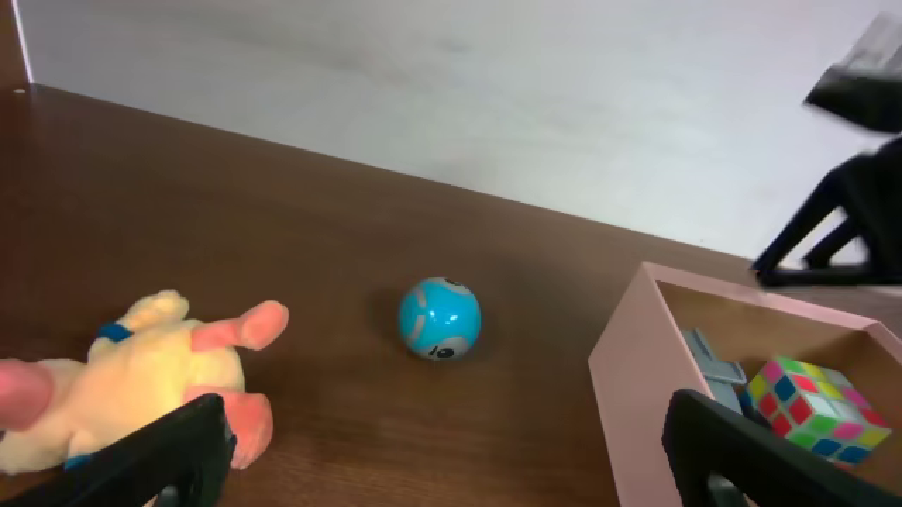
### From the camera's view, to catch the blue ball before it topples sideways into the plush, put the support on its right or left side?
left

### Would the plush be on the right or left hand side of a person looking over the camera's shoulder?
left

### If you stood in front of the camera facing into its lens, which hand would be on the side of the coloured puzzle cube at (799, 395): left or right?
left

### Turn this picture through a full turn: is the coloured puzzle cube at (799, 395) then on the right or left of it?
right

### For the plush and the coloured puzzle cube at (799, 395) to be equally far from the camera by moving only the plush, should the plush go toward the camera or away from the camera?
away from the camera

